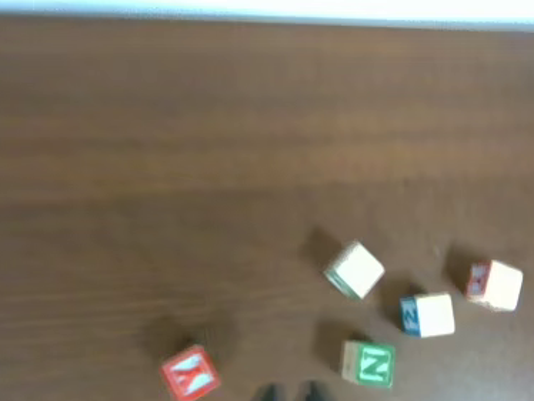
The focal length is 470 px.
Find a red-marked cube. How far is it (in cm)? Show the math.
Position in the image: (189, 373)
Endpoints: (168, 386), (211, 364)
Apparent span = sqrt((211 - 168)^2 + (386 - 364)^2) = 48 px
Real span ≈ 3.2 cm
Depth = focal length * real span / apparent span = 470 * 3.2 / 48 = 31.3 cm
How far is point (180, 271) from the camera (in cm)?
36.1
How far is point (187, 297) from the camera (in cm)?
35.9
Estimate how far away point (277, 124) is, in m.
0.399
